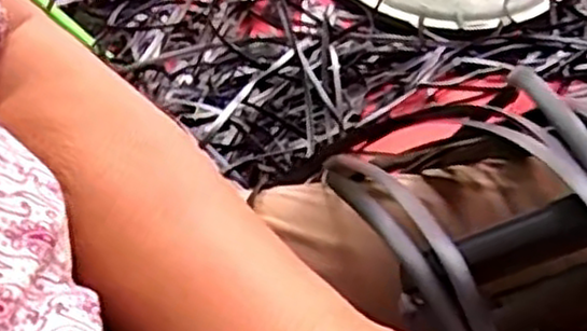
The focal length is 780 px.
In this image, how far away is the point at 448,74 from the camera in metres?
1.094

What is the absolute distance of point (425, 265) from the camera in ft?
0.918

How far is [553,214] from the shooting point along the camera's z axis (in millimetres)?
261

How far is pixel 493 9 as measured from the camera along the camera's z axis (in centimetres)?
114.3

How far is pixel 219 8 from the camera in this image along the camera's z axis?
1.191 m

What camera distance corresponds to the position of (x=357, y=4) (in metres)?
1.176

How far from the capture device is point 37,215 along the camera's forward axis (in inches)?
9.15

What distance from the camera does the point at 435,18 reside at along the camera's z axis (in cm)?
113.9

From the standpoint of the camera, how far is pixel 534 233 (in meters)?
0.266
